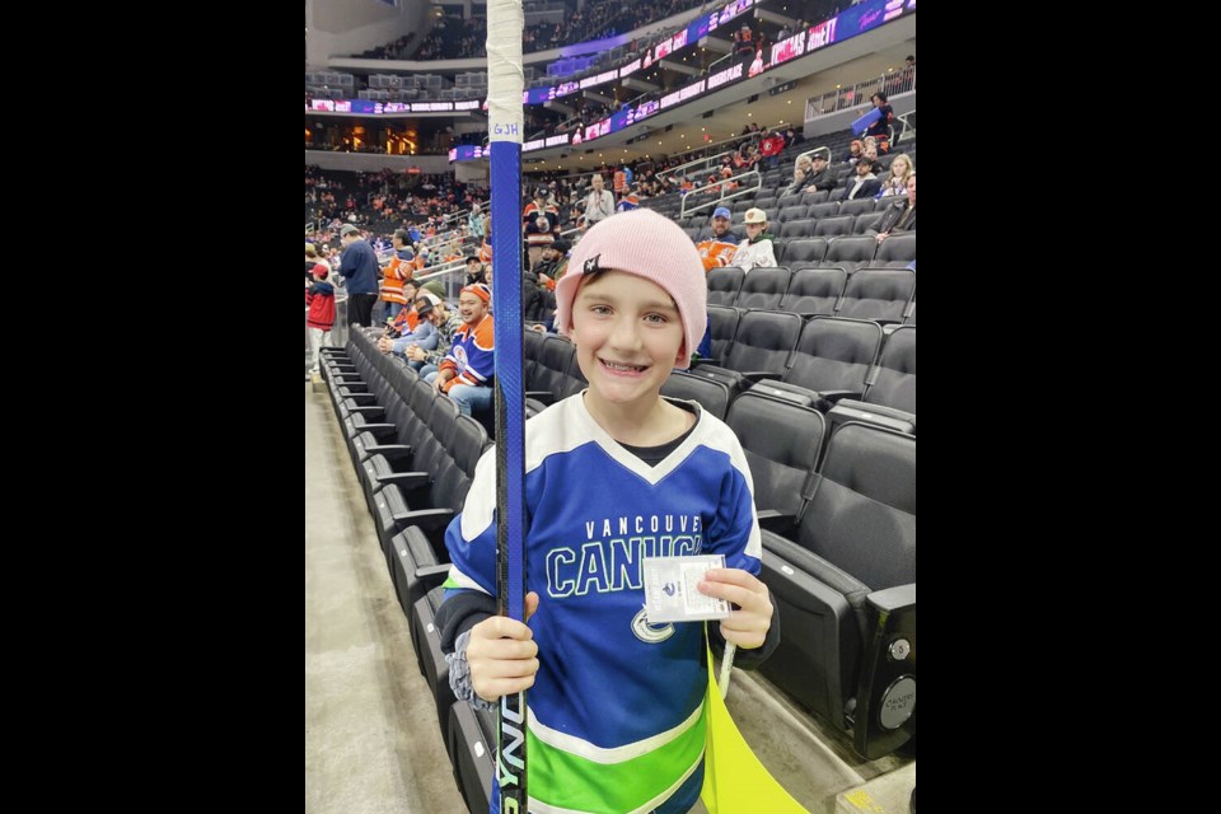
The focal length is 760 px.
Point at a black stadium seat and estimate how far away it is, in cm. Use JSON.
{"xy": [852, 590], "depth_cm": 164.7}
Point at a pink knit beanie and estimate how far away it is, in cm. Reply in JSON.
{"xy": [645, 261], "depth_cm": 106.0}
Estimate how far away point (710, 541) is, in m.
1.205
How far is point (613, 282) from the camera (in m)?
1.078
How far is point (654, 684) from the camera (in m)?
1.165
